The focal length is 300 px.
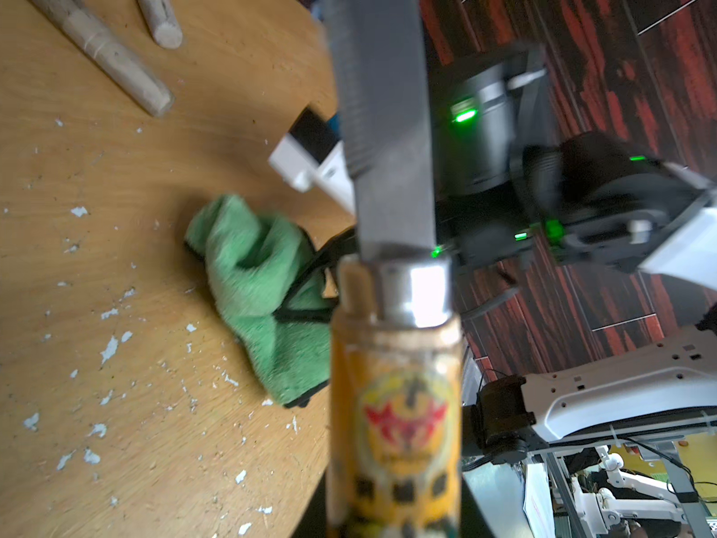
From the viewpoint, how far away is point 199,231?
0.23m

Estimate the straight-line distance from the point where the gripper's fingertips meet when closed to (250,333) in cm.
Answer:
15.9

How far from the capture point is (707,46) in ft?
1.41

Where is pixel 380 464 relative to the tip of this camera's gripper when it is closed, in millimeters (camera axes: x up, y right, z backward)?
(21, -5, 45)

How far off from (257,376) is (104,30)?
262 mm

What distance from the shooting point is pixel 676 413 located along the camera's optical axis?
0.915 ft

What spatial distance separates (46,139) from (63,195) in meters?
0.04

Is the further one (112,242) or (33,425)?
(112,242)

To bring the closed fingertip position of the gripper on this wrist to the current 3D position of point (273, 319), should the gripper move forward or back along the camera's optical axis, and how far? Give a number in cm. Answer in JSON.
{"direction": "forward", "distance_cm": 13.7}

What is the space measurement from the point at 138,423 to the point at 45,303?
0.08 metres

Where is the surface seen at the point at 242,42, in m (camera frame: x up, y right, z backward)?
(0.265, -0.143, -0.396)

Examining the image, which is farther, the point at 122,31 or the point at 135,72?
the point at 122,31

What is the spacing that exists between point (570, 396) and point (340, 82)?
388 mm

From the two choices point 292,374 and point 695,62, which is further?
point 695,62

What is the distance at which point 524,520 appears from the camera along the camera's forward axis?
0.62m

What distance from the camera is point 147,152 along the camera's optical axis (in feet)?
0.82

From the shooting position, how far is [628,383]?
280 mm

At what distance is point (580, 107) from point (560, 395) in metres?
0.49

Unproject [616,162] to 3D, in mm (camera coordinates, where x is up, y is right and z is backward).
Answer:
(57, 147, -158)

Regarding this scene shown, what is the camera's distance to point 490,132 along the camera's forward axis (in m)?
0.16

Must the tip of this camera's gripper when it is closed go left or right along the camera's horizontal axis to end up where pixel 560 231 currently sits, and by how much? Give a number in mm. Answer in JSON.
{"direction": "right", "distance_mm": 113}

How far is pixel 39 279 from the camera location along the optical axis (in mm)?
178

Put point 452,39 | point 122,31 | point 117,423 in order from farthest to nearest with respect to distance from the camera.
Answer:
point 452,39, point 122,31, point 117,423

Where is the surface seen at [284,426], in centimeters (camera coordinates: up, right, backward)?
(-12.4, -6.0, -25.8)

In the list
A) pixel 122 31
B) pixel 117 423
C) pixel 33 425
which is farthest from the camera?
pixel 122 31

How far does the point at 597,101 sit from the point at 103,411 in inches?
29.46

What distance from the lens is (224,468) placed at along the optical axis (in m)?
0.21
